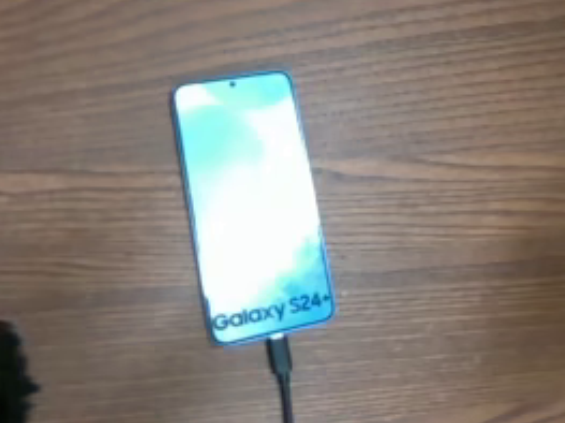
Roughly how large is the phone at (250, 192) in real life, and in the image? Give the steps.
Actual size ≈ 15.6 cm
Endpoints: (231, 78), (274, 334)
Size in pixels = √((274 - 231)² + (334 - 78)²) = 260 px
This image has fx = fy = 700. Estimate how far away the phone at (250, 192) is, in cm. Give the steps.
Depth = focal length · actual size / size in pixels = 700 · 15.6 / 260 = 42.0 cm
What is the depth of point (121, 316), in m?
0.40
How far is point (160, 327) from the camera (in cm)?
40.3
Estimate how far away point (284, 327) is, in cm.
41.2
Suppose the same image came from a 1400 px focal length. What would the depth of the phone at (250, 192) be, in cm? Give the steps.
Depth = focal length · actual size / size in pixels = 1400 · 15.6 / 260 = 84.0 cm
